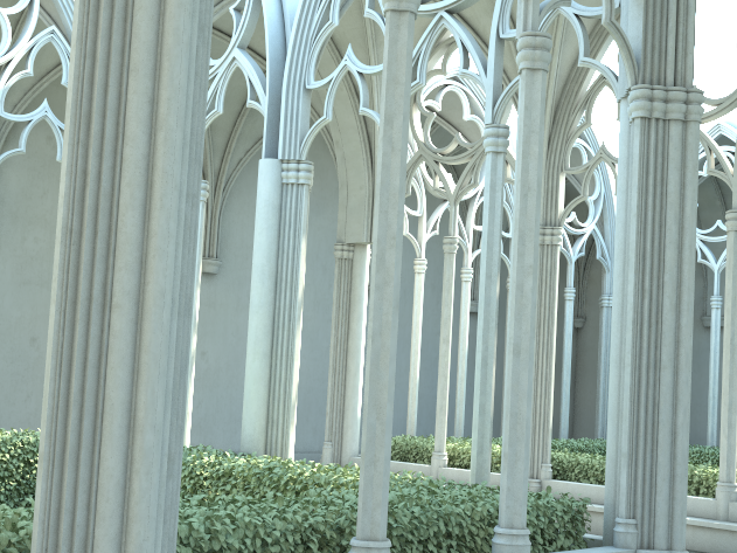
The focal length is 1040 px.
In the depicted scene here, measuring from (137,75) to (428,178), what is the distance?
14206 millimetres

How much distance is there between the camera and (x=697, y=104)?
791cm

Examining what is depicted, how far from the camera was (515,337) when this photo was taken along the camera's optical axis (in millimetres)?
6717

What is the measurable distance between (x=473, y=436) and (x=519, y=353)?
2461 mm

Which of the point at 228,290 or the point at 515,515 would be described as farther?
the point at 228,290

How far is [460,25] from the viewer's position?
9.74 meters

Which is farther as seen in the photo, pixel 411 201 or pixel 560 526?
pixel 411 201

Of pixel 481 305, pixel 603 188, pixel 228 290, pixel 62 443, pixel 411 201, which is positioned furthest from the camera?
pixel 411 201

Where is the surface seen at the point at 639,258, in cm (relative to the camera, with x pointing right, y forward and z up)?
(204, 777, 13)

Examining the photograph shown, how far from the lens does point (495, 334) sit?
9081 mm

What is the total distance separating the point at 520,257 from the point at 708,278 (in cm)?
2072

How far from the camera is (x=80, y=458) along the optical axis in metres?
4.44

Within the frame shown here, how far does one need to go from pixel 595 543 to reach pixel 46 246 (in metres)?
12.7

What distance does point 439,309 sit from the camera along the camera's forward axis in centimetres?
2502

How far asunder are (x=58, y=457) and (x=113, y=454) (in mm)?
236

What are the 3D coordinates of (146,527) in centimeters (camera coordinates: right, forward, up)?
(-95, 442, -108)

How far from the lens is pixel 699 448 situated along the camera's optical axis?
2045cm

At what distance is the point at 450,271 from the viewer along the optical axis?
1571 centimetres

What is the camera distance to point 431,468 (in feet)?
50.5

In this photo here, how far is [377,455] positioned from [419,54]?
5.33m

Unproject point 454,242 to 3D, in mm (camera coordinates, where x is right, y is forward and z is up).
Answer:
(1313, 15734, 511)

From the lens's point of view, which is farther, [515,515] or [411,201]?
[411,201]

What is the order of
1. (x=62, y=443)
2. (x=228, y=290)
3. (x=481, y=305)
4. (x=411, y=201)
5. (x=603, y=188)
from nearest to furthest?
(x=62, y=443)
(x=481, y=305)
(x=228, y=290)
(x=603, y=188)
(x=411, y=201)
